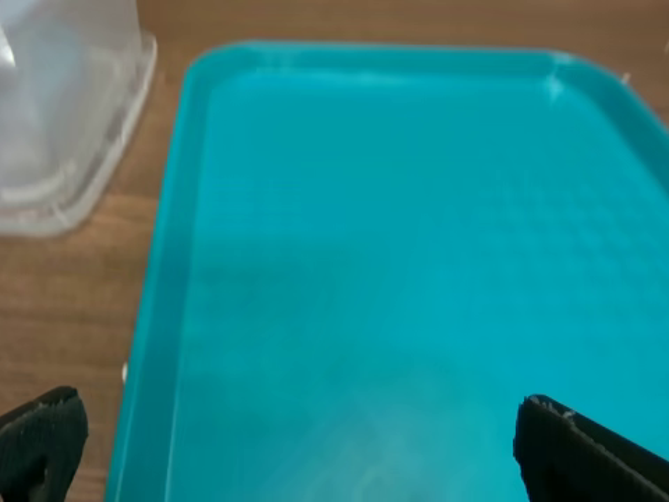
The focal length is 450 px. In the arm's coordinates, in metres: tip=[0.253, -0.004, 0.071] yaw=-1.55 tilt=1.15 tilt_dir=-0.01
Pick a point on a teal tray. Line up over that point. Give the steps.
Teal tray: at (450, 237)
Spot straight below the gripper: (285, 493)
Gap right in the picture ≈ 0.080 m
Gap up in the picture ≈ 0.119 m
Picture right, in the arm's axes = (cos(yaw), sin(yaw)) = (cos(-1.55), sin(-1.55)) = (0.021, -1.000)
Picture up, in the arm's axes = (-sin(yaw), cos(yaw)) = (1.000, 0.021)
Move = gap right × picture right + gap up × picture up = 0.080 × (0.021, -1.000) + 0.119 × (1.000, 0.021) = (0.121, -0.078) m
Goal = tip + move = (0.253, -0.004) + (0.121, -0.078) = (0.374, -0.082) m
Distance to move = √(0.121² + (-0.078)²) = 0.144 m
Lined up before the move (within 0.02 m)? 0.144 ≥ 0.02, so no
